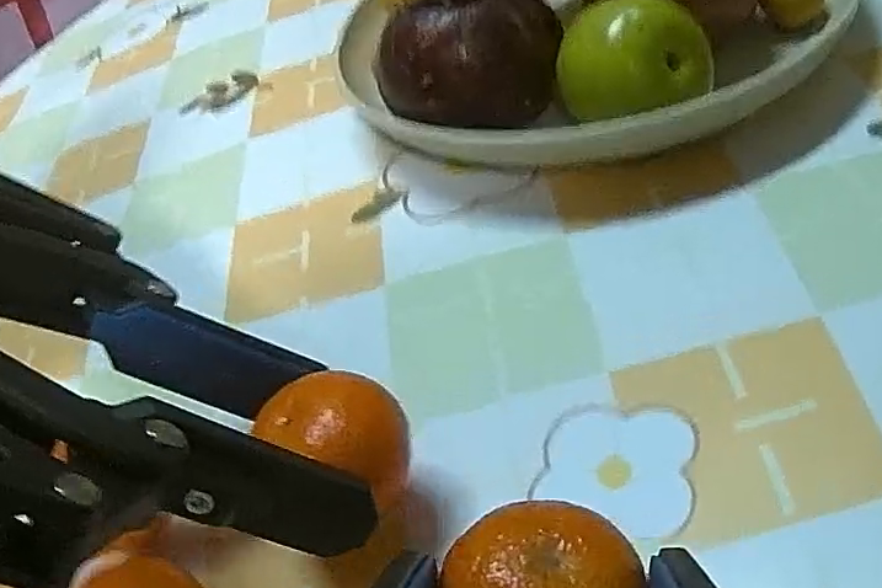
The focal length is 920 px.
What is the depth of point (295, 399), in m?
0.186
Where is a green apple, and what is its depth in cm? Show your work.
Location: (635, 53)
Edges: (557, 67), (708, 37)
Apparent size = √((708 - 557)² + (67 - 37)²) = 154 px
Real size ≈ 4.5 cm
Distance = focal length × real size / apparent size = 920 × 4.5 / 154 = 26.9 cm
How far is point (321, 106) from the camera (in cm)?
35.0
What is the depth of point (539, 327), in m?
0.242
